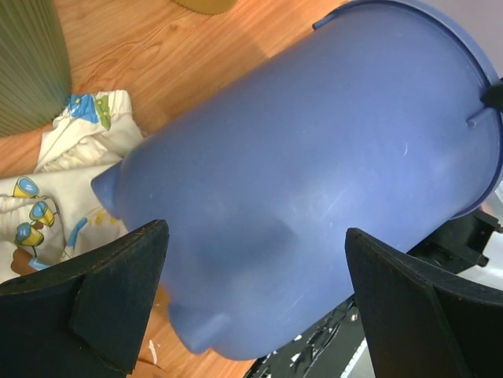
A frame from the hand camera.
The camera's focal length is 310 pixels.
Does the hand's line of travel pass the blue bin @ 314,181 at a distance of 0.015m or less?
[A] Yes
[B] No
[B] No

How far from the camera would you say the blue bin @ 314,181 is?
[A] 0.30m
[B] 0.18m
[B] 0.18m

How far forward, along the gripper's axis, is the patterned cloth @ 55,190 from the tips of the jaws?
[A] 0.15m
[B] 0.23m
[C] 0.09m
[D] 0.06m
[C] 0.09m

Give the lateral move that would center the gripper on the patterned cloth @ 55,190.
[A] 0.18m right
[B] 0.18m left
[B] 0.18m left

